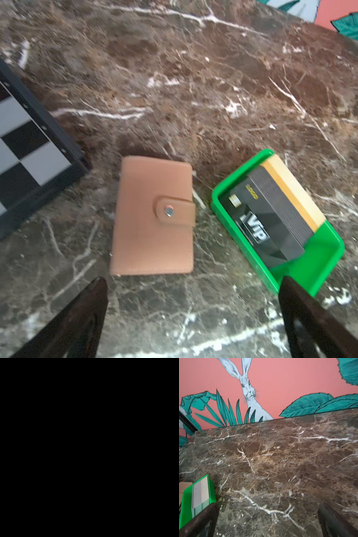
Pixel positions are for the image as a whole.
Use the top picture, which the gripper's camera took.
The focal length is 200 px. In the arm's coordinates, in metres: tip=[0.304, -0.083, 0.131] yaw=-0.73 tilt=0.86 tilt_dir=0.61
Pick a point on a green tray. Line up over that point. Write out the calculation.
Green tray: at (323, 266)
Where the gripper would land: (161, 272)
Gap right in the image ≈ 0.164 m
Gap up in the image ≈ 0.002 m
Image right, in the arm's axes = (cos(yaw), sin(yaw)) = (cos(-0.73), sin(-0.73)) = (0.745, -0.667)
Image up, in the arm's axes = (-sin(yaw), cos(yaw)) = (0.667, 0.745)
Move = gap right × image right + gap up × image up = 0.164 × (0.745, -0.667) + 0.002 × (0.667, 0.745) = (0.124, -0.108) m
Target = tip + move = (0.304, -0.083) + (0.124, -0.108) = (0.428, -0.191) m
Length of the move = √(0.124² + (-0.108)²) = 0.164 m
Lined up already (within 0.02 m)? 0.164 ≥ 0.02, so no
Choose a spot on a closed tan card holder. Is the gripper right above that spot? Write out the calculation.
Closed tan card holder: at (154, 217)
Where the gripper would land: (161, 272)
Gap right in the image ≈ -0.009 m
Gap up in the image ≈ 0.047 m
Image right, in the arm's axes = (cos(yaw), sin(yaw)) = (cos(-0.73), sin(-0.73)) = (0.745, -0.667)
Image up, in the arm's axes = (-sin(yaw), cos(yaw)) = (0.667, 0.745)
Move = gap right × image right + gap up × image up = -0.009 × (0.745, -0.667) + 0.047 × (0.667, 0.745) = (0.025, 0.041) m
Target = tip + move = (0.304, -0.083) + (0.025, 0.041) = (0.329, -0.042) m
Length of the move = √(0.025² + 0.041²) = 0.048 m
Lined up (within 0.02 m)? 0.048 ≥ 0.02, so no
